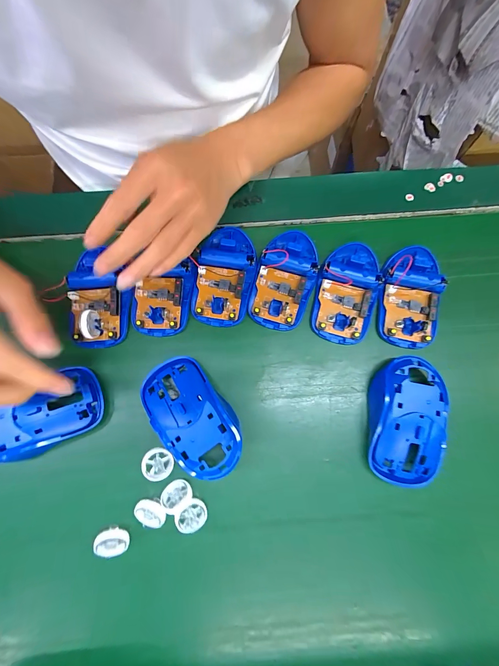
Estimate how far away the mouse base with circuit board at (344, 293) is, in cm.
27.8
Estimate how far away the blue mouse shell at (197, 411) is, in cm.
24.7
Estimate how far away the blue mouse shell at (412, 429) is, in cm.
24.9
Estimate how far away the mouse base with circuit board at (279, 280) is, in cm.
27.8
